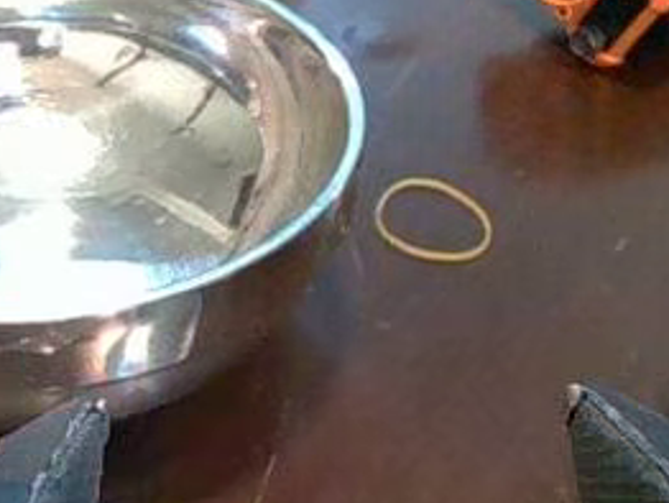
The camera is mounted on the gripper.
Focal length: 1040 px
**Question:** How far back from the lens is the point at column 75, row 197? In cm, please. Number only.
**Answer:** 29.9

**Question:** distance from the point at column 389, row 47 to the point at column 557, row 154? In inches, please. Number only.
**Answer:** 3.8

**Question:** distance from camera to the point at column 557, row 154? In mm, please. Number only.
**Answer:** 409

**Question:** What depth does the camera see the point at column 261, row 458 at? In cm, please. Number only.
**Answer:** 27.3

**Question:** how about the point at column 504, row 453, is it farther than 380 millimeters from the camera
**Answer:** No.

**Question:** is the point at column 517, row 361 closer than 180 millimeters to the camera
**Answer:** No.

